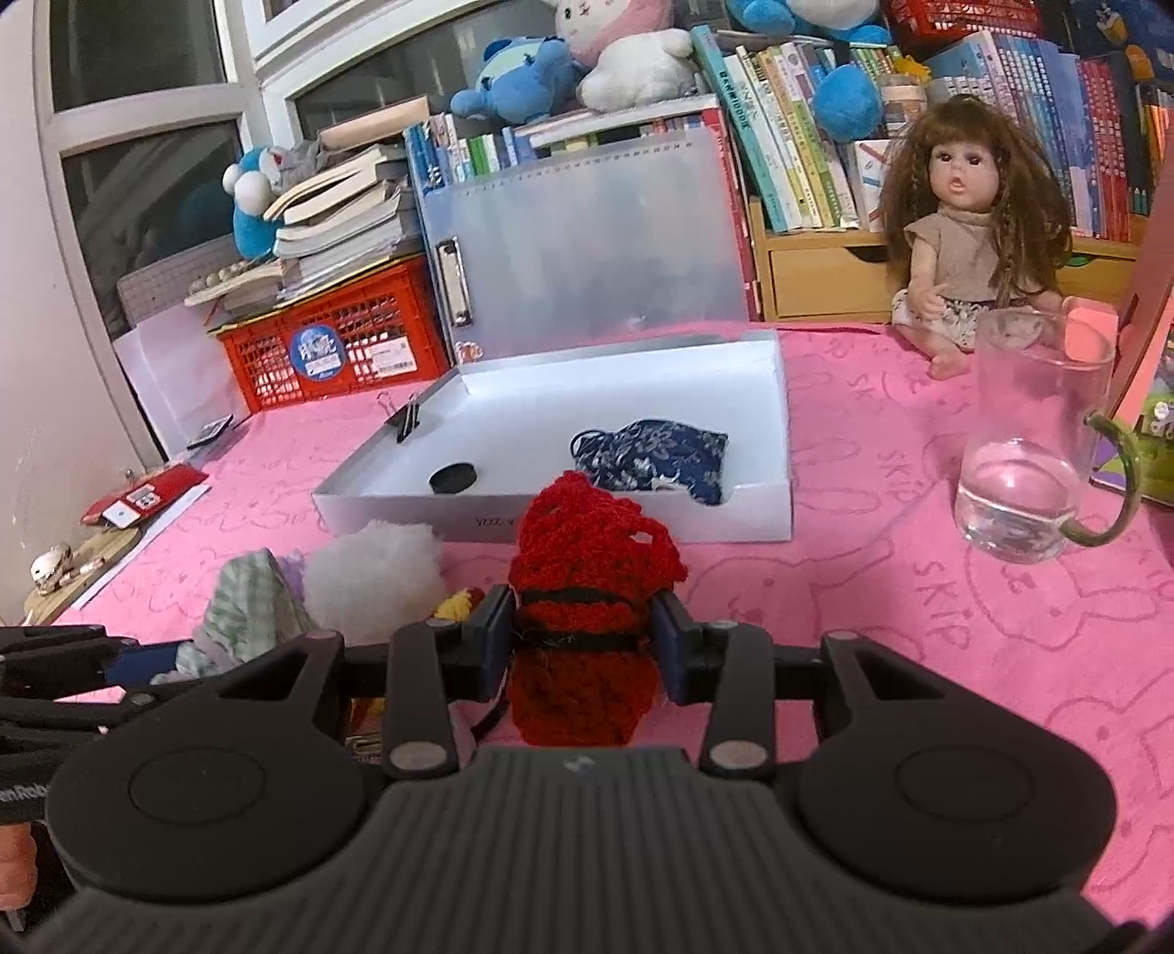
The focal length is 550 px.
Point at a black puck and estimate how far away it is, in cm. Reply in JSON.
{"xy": [458, 475], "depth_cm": 37.6}
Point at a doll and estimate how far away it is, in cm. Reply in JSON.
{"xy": [976, 220], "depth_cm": 33.9}
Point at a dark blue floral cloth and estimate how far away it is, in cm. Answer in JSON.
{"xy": [650, 455], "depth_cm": 28.6}
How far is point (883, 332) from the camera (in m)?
0.443
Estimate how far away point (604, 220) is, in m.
0.514
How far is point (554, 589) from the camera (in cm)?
12.8
